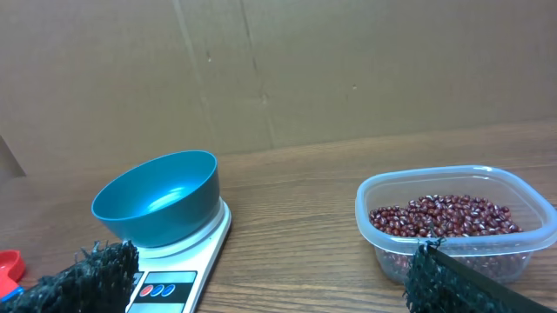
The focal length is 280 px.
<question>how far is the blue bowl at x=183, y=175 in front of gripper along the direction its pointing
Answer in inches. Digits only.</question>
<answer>12.9</answer>
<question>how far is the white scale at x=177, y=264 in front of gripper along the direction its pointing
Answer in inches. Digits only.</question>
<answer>7.2</answer>
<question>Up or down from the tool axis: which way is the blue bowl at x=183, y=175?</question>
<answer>down</answer>
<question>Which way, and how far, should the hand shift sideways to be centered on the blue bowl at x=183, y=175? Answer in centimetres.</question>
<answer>left: 15.2</answer>
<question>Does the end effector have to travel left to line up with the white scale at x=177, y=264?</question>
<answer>Yes.</answer>
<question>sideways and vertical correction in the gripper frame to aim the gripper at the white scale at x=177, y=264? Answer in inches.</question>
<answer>left: 4.8, then down: 7.6</answer>
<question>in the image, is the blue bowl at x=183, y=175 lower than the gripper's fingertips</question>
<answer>No.</answer>
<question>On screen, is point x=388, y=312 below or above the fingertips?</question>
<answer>Below.</answer>
